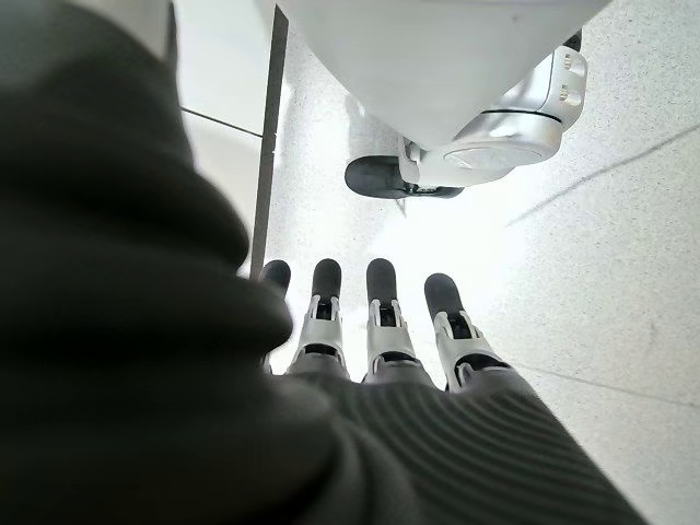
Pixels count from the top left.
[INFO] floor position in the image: x=614, y=275
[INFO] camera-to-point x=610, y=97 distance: 44.5 cm.
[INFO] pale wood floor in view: N.
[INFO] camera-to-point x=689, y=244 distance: 45.2 cm.
